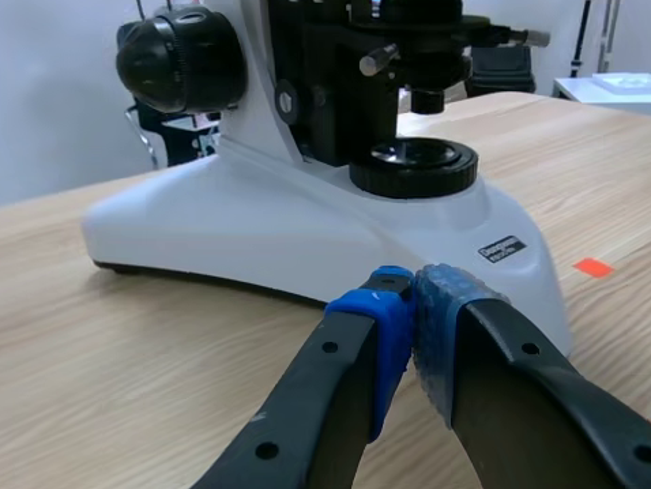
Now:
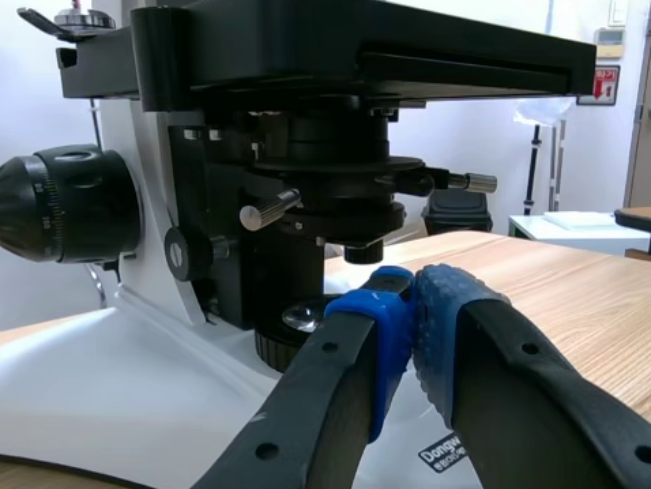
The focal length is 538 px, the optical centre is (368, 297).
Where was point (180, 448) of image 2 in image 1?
[294, 255]
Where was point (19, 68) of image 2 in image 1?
out of view
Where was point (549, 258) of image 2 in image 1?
[591, 119]
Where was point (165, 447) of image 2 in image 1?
[282, 254]
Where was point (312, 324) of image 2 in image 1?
[396, 158]
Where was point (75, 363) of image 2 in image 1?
[200, 195]
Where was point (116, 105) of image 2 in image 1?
out of view
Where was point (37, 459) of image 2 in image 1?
[177, 270]
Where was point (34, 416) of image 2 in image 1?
[175, 235]
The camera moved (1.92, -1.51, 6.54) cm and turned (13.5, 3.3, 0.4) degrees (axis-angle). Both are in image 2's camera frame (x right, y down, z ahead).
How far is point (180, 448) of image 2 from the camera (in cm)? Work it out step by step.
Same point in image 1: (294, 255)
Lens distortion: small
Corrected for the turn = (294, 255) rotated by (-13.5, -3.3, -0.4) degrees = (261, 383)
Parallax in x = 261 − 180 = 81 px
Pixels from centre = 261 − 368 = -107 px
Depth = (focal length × move right − pixels from centre × move ahead) ÷ parallax = (538 × 1.92 − (-107) × 6.54) ÷ 81 = (1032.96 − (-699.78)) ÷ 81 = 1732.74 ÷ 81 = 21.4 cm
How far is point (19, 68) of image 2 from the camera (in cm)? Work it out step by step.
Same point in image 1: out of view, so can't triangulate
Estimated depth ≈ 109.3 cm
